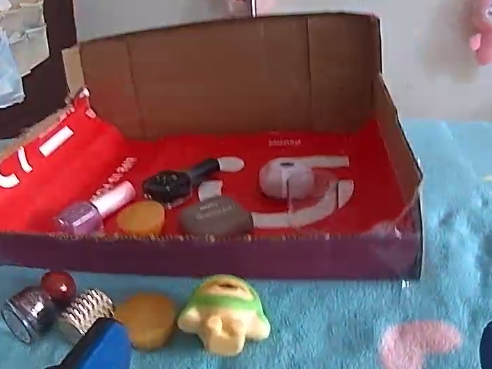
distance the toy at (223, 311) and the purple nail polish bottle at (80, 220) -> Straight line: 0.17 m.
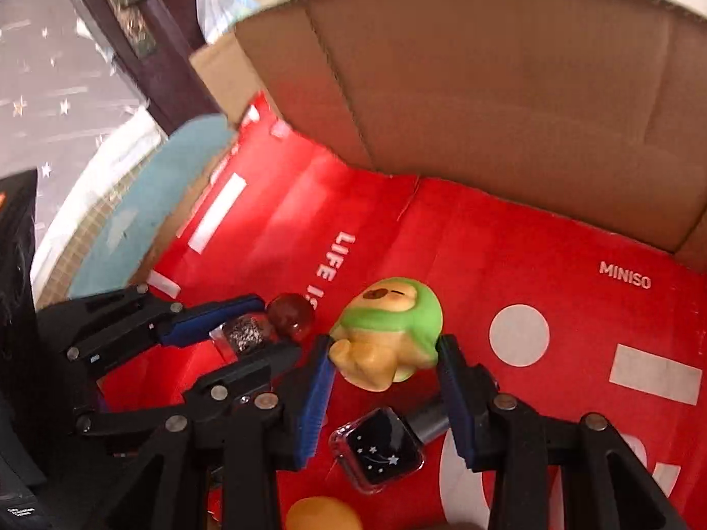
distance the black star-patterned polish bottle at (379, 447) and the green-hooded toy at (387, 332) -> Straight line: 0.05 m.
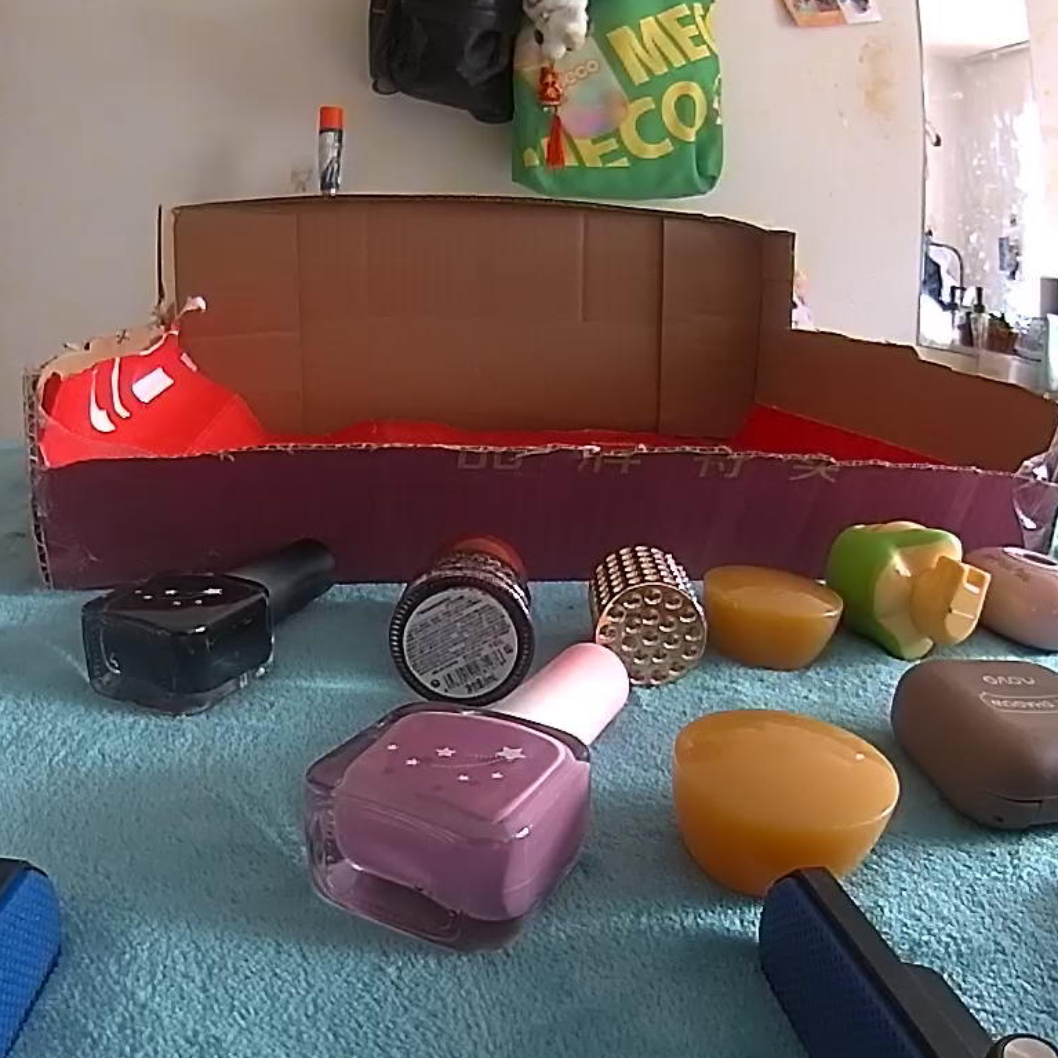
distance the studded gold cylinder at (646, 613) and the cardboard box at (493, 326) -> Straight line: 0.33 m.
